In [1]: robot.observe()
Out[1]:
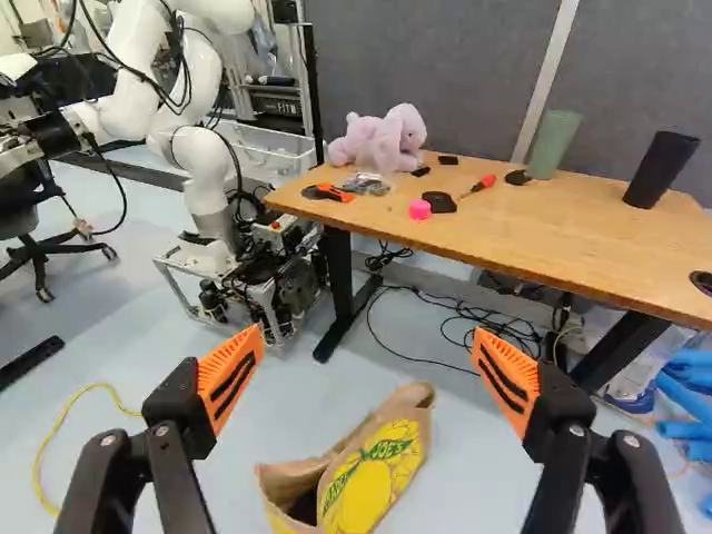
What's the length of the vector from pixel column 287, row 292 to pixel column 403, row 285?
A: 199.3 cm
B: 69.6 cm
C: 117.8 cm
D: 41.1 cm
B
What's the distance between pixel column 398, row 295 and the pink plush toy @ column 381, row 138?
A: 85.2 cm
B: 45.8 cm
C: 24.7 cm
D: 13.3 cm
A
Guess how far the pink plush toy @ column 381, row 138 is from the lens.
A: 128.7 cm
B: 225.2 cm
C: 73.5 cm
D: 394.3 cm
C
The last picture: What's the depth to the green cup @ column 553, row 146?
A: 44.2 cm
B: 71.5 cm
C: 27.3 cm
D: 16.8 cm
B
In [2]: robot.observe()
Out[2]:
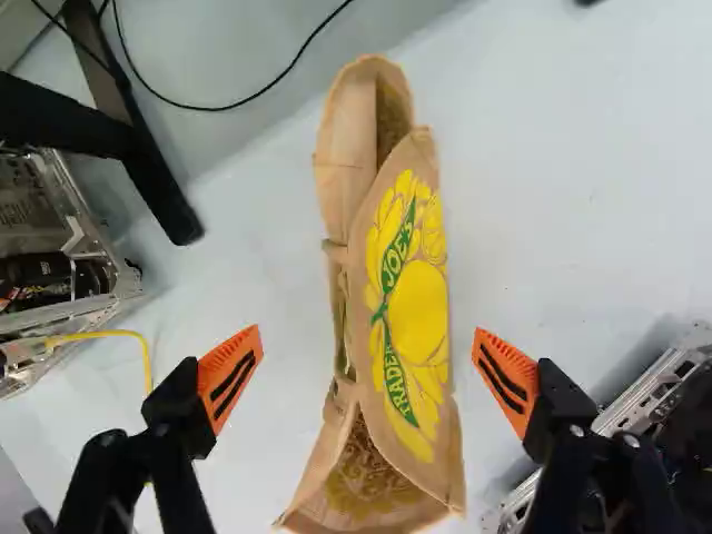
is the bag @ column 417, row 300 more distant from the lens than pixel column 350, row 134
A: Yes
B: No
A
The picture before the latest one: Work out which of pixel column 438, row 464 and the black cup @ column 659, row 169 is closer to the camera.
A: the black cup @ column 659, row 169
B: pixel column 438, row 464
A
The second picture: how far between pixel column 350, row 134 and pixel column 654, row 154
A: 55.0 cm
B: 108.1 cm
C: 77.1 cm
A
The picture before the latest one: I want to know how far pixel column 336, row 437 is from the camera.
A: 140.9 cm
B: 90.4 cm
B
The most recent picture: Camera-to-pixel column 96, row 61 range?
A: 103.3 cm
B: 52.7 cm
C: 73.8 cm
B
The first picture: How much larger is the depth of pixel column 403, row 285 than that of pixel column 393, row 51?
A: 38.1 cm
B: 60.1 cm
B
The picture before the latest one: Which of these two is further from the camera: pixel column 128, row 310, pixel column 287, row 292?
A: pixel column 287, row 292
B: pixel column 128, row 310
B
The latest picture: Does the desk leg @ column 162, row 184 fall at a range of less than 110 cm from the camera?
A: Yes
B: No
A
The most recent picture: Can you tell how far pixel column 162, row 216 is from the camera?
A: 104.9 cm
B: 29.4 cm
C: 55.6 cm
C
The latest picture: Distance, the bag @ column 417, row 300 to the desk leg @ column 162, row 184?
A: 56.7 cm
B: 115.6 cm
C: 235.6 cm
A
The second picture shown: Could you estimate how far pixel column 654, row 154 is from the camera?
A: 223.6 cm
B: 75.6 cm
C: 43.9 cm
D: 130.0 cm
C
